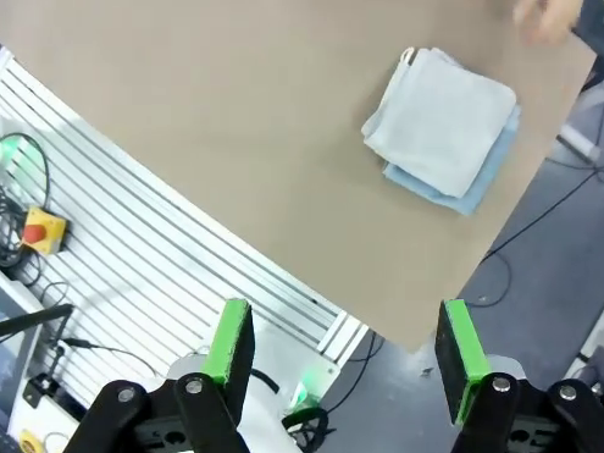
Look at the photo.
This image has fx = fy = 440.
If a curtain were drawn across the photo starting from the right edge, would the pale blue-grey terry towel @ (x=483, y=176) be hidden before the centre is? Yes.
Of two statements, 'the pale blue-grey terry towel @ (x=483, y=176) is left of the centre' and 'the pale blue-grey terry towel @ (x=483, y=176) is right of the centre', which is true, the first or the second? The second.
